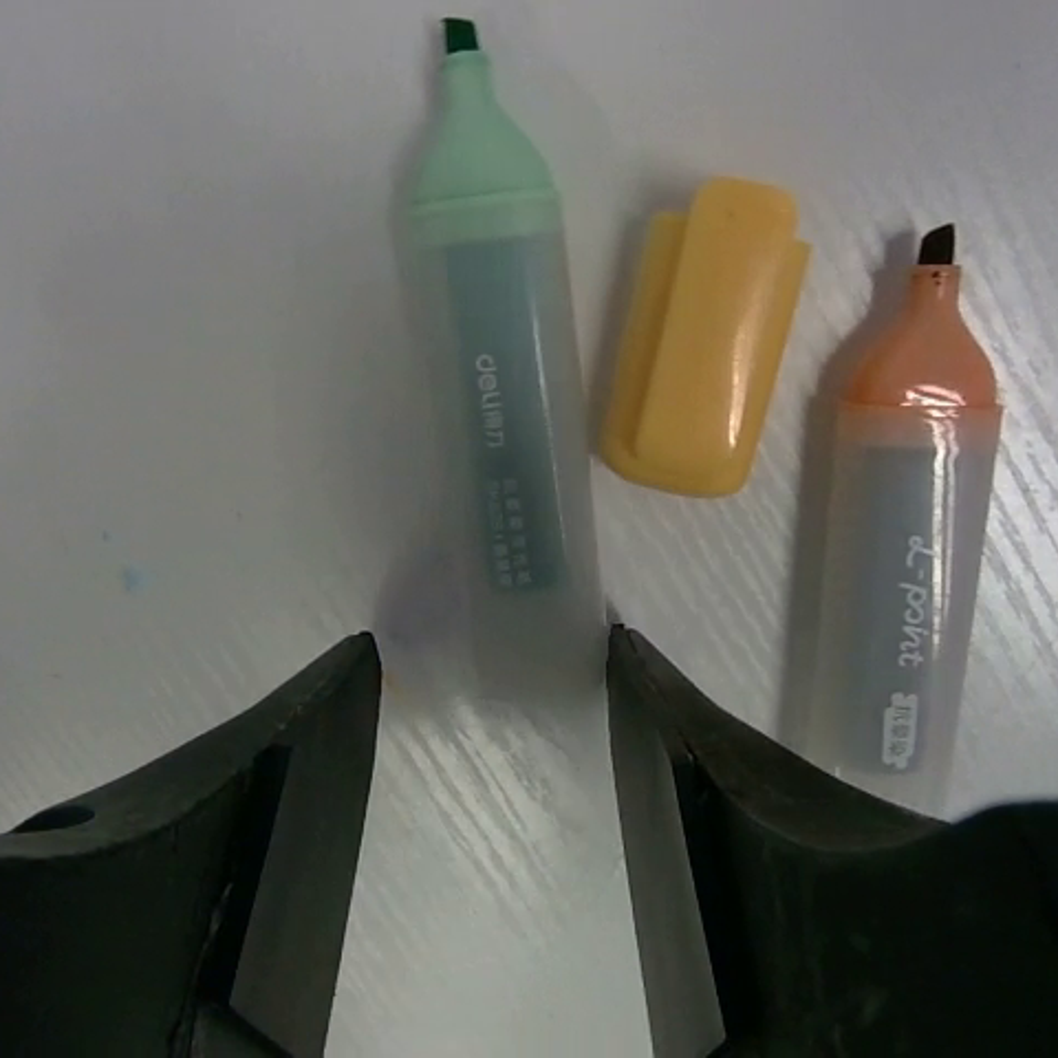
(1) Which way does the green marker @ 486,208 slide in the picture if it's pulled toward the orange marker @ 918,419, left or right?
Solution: Right.
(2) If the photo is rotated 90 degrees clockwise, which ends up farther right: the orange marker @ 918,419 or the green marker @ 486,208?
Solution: The green marker.
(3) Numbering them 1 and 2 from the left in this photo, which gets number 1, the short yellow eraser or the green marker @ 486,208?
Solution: The green marker.
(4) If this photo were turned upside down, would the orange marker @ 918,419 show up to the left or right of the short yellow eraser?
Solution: Left.
